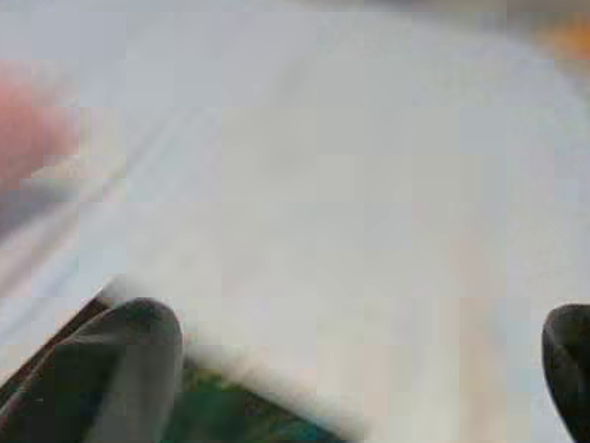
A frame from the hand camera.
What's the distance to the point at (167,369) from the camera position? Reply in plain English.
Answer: 9.6 cm from the camera.
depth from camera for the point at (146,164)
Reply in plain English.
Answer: About 42.6 cm from the camera.
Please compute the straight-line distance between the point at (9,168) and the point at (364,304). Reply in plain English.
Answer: Straight line: 20.6 cm.
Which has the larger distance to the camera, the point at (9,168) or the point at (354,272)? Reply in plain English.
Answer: the point at (354,272)
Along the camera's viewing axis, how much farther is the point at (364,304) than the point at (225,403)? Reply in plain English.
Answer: Something like 9.0 cm.
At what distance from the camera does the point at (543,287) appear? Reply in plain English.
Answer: About 42.7 cm from the camera.
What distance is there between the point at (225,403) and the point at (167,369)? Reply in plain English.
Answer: Just about 19.0 cm.
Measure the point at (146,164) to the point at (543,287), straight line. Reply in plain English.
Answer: Straight line: 29.3 cm.
